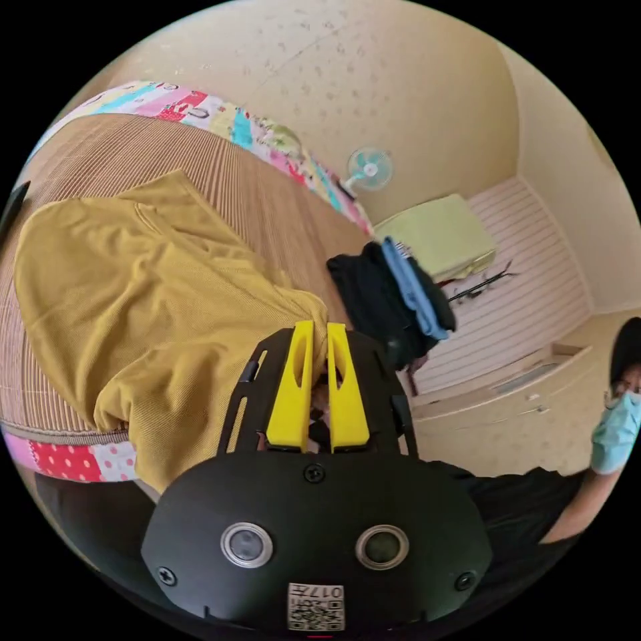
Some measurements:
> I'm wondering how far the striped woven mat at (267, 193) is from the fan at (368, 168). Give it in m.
Best guess: 1.007 m.
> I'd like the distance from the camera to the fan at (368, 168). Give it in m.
Estimated at 0.985 m.
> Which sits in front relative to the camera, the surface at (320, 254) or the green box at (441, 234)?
That's the surface at (320, 254).
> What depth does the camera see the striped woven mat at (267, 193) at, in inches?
Approximately 17.0 in.
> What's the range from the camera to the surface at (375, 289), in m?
The surface at (375, 289) sits about 0.496 m away.
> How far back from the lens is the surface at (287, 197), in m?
0.508 m or so.
